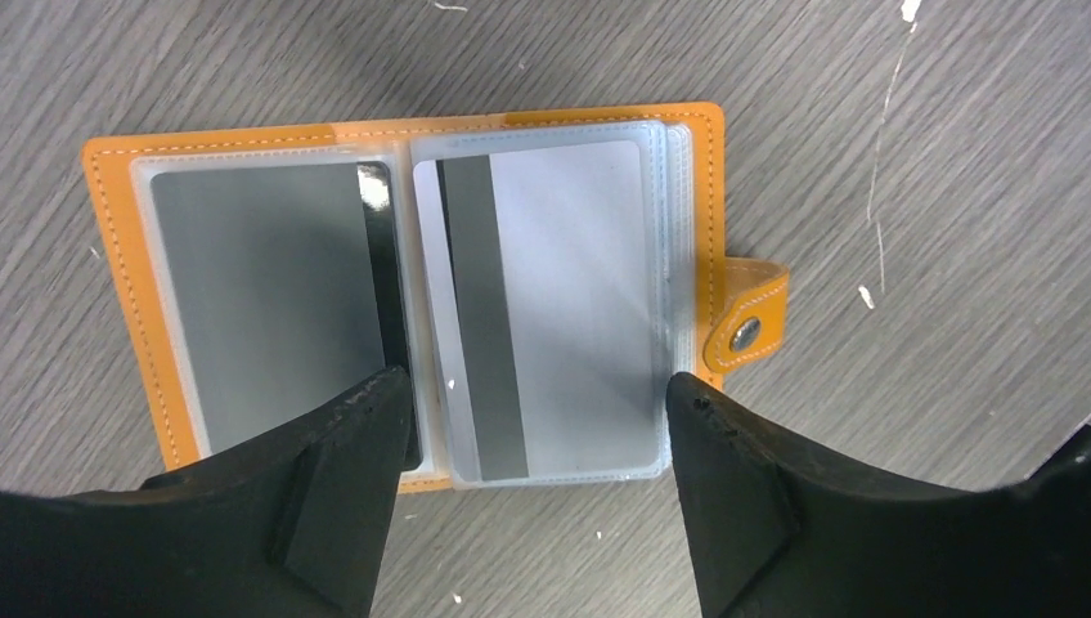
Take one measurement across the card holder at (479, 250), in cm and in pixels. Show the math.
Real span ≈ 17.0 cm
Edges: (128, 322), (786, 283)
Span in the image = √((786 - 128)² + (322 - 283)²) = 659 px
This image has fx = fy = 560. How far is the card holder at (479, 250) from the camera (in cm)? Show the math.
Distance from the camera = focal length · real span / span in the image = 560 · 17.0 / 659 = 14.4 cm
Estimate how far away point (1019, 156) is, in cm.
16.4
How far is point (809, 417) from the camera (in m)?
0.176
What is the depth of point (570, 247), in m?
0.137
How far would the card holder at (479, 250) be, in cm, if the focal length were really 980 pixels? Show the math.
Distance from the camera = focal length · real span / span in the image = 980 · 17.0 / 659 = 25.3 cm
